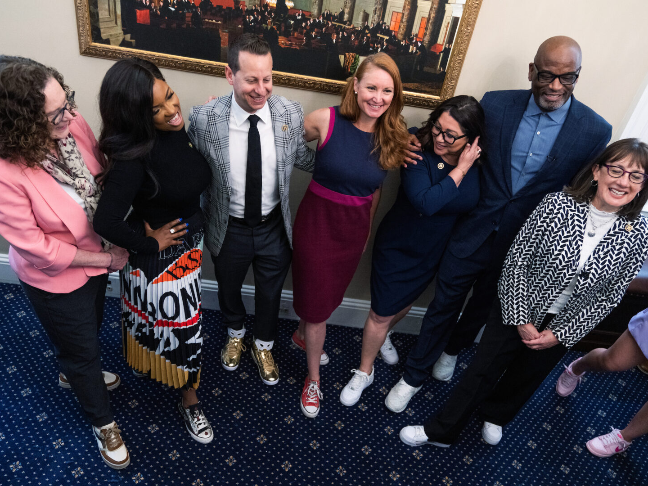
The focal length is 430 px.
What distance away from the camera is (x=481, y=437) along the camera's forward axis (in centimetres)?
232

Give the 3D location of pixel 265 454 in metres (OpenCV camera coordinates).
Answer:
(-0.28, 1.01, 2.07)

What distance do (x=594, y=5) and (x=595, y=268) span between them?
122 centimetres

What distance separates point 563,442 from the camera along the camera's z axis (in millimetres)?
2347

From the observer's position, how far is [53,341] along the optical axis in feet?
5.58

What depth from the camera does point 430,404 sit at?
2455mm

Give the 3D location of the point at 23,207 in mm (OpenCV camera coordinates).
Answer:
(-962, -115, 1375)

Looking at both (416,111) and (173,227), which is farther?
(416,111)

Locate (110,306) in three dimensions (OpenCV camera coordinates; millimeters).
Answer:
(-1346, 399, 2716)

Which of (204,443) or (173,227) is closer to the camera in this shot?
(173,227)

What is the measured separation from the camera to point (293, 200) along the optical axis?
2.46m

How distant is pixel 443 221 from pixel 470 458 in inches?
48.4

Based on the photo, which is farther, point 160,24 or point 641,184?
point 160,24

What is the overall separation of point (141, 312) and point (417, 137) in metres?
1.42

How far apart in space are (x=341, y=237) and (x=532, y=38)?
1.29 metres

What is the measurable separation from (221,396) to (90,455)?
2.09 ft

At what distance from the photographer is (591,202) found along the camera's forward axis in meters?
1.73

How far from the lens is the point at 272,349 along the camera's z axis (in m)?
2.61

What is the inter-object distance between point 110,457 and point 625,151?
244cm

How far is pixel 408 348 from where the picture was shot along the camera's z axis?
281cm

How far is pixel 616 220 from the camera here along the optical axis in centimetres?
168
